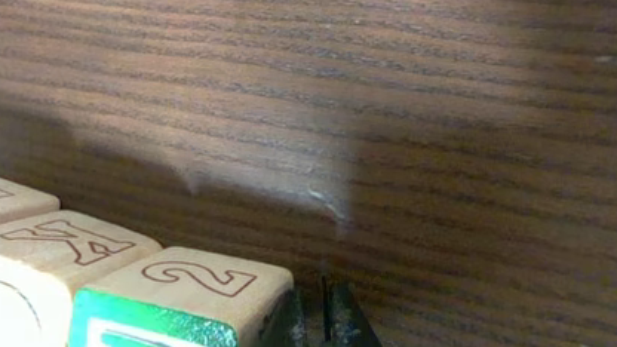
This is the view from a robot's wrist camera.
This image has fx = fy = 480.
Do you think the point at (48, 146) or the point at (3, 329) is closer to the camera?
Weighing the point at (48, 146) against the point at (3, 329) for camera distance, the nearer is the point at (3, 329).
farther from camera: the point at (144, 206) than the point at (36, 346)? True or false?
True.
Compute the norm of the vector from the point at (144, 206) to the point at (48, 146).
Measured in 3D, the distance from the point at (144, 206) to the point at (48, 146) is 2.9 cm.
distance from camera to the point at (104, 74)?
The point at (104, 74) appears at a camera distance of 10.8 cm.
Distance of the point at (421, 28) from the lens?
From the viewpoint of this photo, the point at (421, 28) is 9.0 cm away.
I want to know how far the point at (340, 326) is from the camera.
The point at (340, 326) lies at roughly 8.0 cm from the camera.
